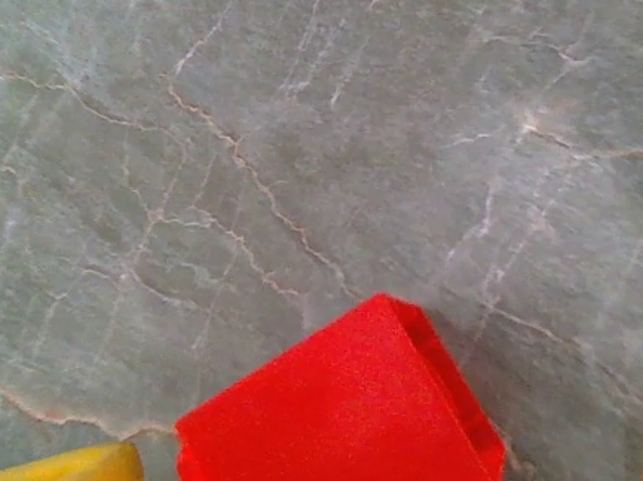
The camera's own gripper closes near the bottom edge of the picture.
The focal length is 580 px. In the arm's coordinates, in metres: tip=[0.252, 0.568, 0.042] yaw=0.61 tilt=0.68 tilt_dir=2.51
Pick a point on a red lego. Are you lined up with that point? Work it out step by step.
Red lego: pixel (352, 447)
Going straight down, the gripper lands at: (392, 471)
Error right in the image ≈ -0.002 m
Error up in the image ≈ 0.006 m
Image right, in the arm's axes = (cos(yaw), sin(yaw)) = (cos(0.61), sin(0.61)) = (0.820, 0.573)
Image up, in the arm's axes = (-sin(yaw), cos(yaw)) = (-0.573, 0.820)
Move = error right × image right + error up × image up = -0.002 × (0.820, 0.573) + 0.006 × (-0.573, 0.820) = (-0.005, 0.004) m
New position = tip + move = (0.252, 0.568) + (-0.005, 0.004) = (0.247, 0.572) m
Length of the move = √((-0.005)² + 0.004²) = 0.006 m
Lined up (within 0.02 m)? 0.006 < 0.02, so yes
